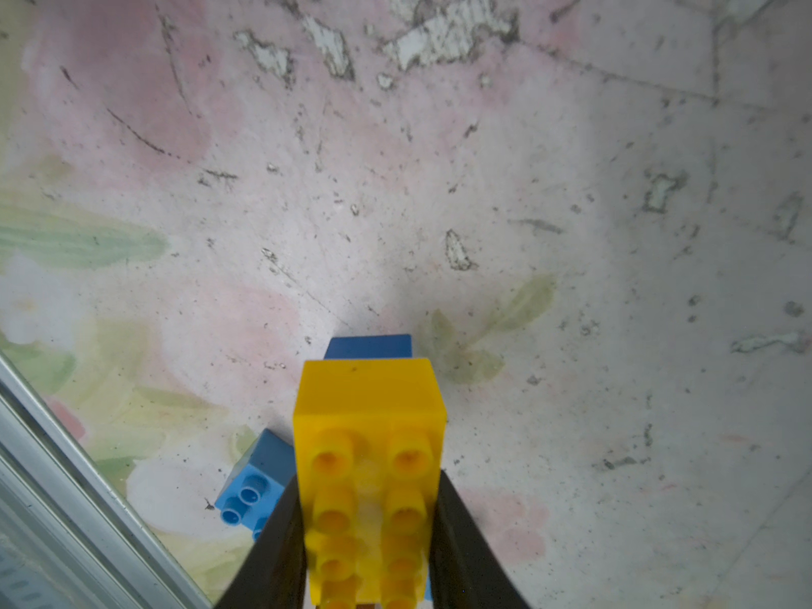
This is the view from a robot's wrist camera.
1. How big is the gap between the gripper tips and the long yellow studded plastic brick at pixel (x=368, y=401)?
about 1.4 inches
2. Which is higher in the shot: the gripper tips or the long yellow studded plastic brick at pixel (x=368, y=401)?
the long yellow studded plastic brick at pixel (x=368, y=401)
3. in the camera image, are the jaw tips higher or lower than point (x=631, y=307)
lower
